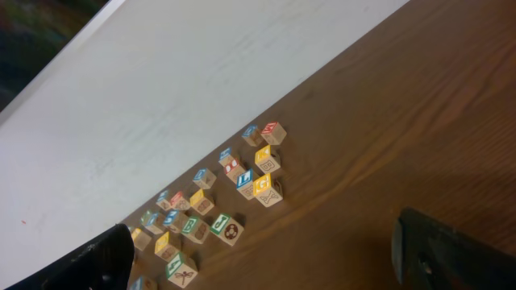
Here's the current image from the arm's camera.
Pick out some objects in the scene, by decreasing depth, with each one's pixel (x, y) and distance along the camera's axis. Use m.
- wooden alphabet block: [163, 200], 0.561 m
- wooden alphabet block: [204, 178], 0.515 m
- wooden alphabet block: [154, 225], 0.508 m
- wooden alphabet block: [179, 201], 0.508 m
- wooden alphabet block: [251, 134], 0.507 m
- wooden alphabet block: [227, 155], 0.503 m
- wooden alphabet block: [273, 133], 0.460 m
- wooden alphabet block: [175, 221], 0.459 m
- wooden alphabet block: [202, 204], 0.454 m
- wooden alphabet block: [234, 169], 0.451 m
- wooden alphabet block: [266, 159], 0.411 m
- wooden alphabet block: [166, 246], 0.410 m
- wooden alphabet block: [195, 229], 0.405 m
- wooden alphabet block: [244, 184], 0.393 m
- wooden alphabet block: [226, 228], 0.361 m
- wooden alphabet block: [181, 270], 0.357 m
- wooden alphabet block: [268, 191], 0.353 m

